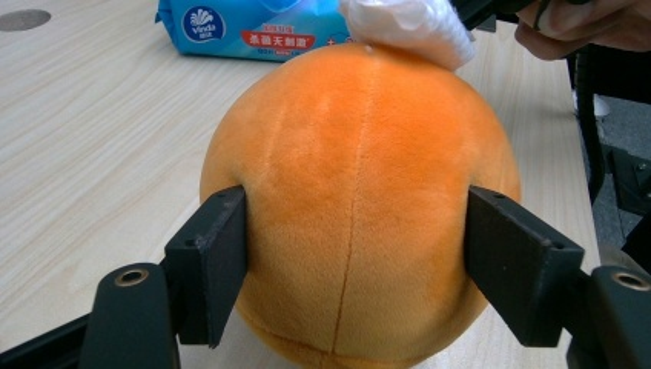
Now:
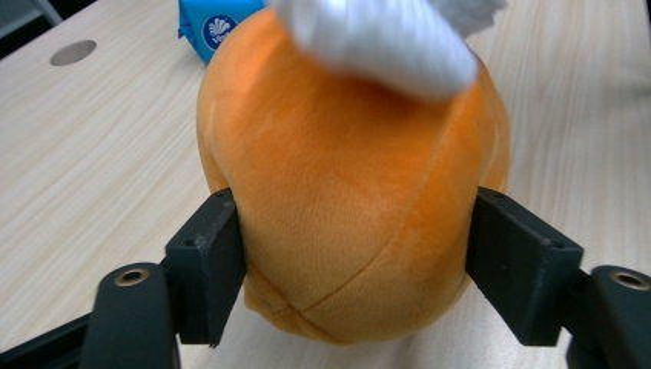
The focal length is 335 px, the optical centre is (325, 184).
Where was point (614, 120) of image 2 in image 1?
[548, 147]
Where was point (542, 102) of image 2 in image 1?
hidden
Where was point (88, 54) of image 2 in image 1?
[39, 24]
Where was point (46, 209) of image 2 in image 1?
out of view
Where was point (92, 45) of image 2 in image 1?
[45, 16]
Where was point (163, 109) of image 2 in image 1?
[131, 91]
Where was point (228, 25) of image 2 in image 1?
[211, 17]
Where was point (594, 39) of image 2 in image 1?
[532, 81]
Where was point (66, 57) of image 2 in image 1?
[11, 24]
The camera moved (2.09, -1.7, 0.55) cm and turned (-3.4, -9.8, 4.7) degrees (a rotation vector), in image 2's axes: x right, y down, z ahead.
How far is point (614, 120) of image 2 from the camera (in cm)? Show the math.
In image 1: (548, 147)
Lens distortion: small
Corrected for the turn = (548, 147) rotated by (3.4, 9.8, -4.7) degrees = (640, 96)
Shift in x = 640 - 614 = 26 px
Pixels from centre = 640 - 325 = 315 px
Depth = (focal length · move right - pixels from centre · move ahead) / shift = (335 · 2.09 - 315 · 0.55) / 26 = (700.15 - 173.25) / 26 = 526.9 / 26 = 20.3 cm
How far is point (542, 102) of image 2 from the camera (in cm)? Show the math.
In image 1: hidden, so can't triangulate
Depth by eye ≈ 22.4 cm
